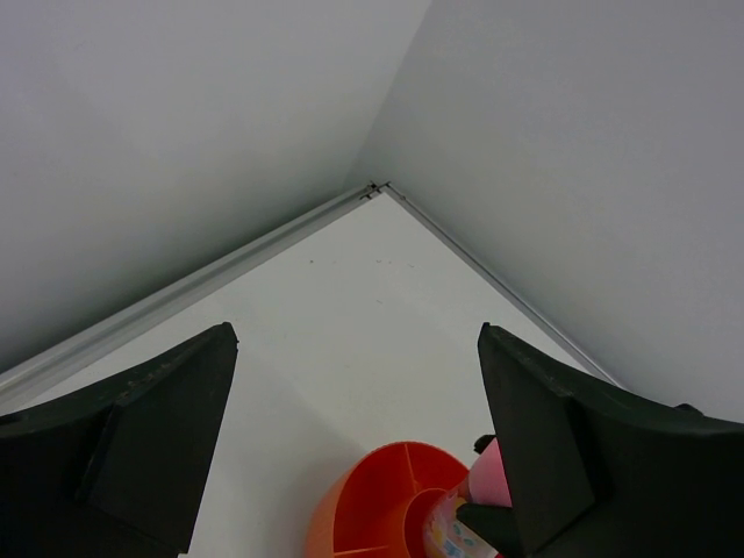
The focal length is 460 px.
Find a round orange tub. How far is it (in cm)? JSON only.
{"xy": [370, 516], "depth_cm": 36.6}
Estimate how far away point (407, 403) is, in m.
0.51
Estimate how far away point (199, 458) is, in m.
0.12
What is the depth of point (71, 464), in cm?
6.9
